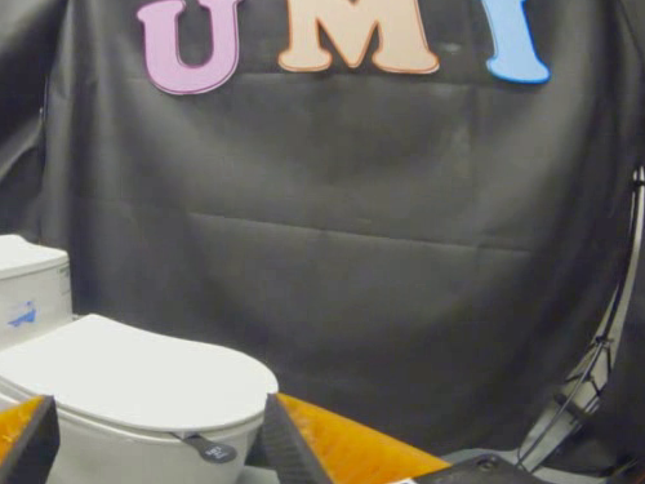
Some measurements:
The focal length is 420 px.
The surface at column 492, row 409 or the white toilet at column 112, row 479: which one is farther away from the camera?
the surface at column 492, row 409
Looking at this photo, what's the depth of the surface at column 90, row 221? Give it in centimeters.
approximately 87.1 cm
Say which is nearer to the lens: the surface at column 397, row 30 or the surface at column 416, row 471.
the surface at column 416, row 471
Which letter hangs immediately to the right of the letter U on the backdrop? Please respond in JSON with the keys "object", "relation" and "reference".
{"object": "letter M", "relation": "immediately to the right of", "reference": "letter U"}
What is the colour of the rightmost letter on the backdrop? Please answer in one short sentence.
The rightmost letter is blue.
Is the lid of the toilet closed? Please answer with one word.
Yes
